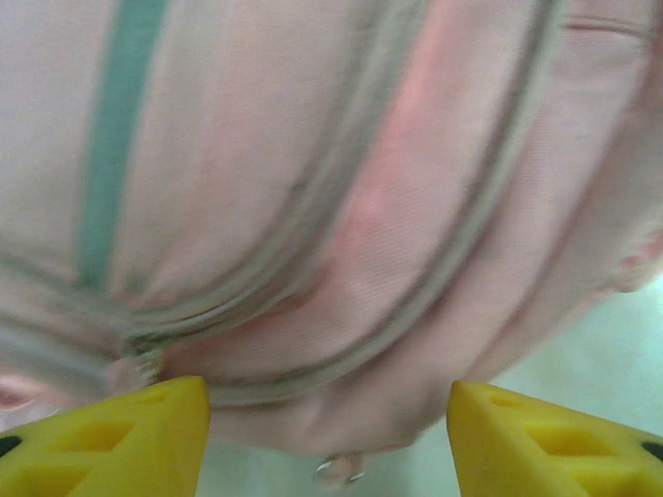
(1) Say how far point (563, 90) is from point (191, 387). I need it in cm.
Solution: 10.3 cm
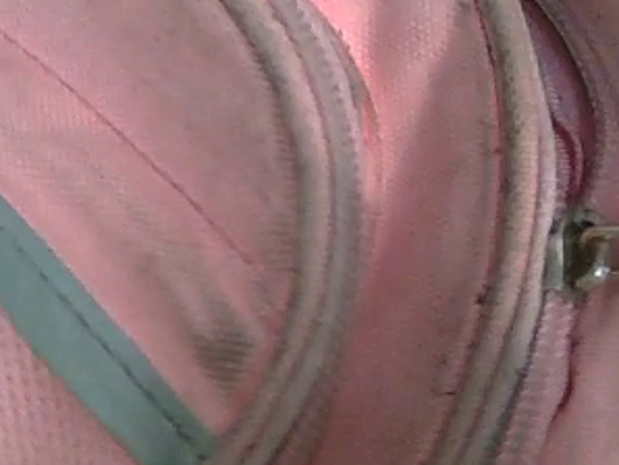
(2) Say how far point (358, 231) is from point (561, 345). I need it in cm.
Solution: 3.1 cm
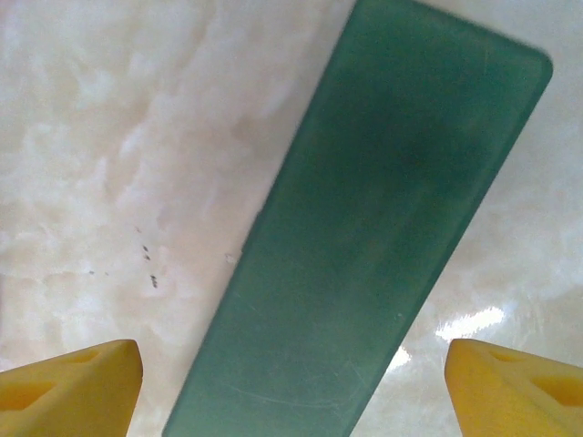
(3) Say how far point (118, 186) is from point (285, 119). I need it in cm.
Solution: 8.5 cm
